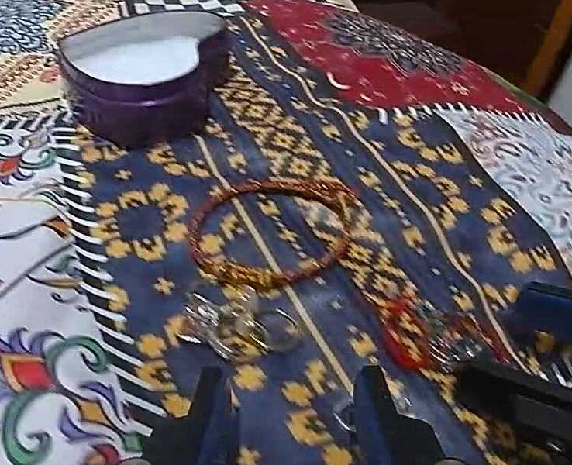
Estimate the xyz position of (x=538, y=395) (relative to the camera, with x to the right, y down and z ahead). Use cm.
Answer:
(7.3, 4.6, 11.7)

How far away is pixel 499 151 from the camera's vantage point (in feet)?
0.770

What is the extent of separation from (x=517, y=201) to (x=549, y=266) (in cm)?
3.9

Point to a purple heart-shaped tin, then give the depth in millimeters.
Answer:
[143,77], 212 millimeters

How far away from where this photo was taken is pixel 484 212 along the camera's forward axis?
0.660 ft

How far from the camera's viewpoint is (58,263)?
15.8cm

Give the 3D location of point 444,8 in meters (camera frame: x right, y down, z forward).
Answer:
(0.737, -1.064, 1.988)

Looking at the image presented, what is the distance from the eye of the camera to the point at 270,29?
322 millimetres

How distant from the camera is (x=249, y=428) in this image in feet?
0.434

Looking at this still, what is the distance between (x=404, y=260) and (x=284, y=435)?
89 millimetres

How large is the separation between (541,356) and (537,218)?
0.070 meters

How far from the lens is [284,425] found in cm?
13.4

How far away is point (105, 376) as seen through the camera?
5.03 inches

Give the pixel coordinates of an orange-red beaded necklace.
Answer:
[273, 235]

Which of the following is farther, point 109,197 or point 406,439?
point 109,197

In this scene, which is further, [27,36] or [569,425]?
[27,36]

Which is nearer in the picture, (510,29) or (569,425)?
(569,425)

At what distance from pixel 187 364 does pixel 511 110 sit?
0.904 ft

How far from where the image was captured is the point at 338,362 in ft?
0.498
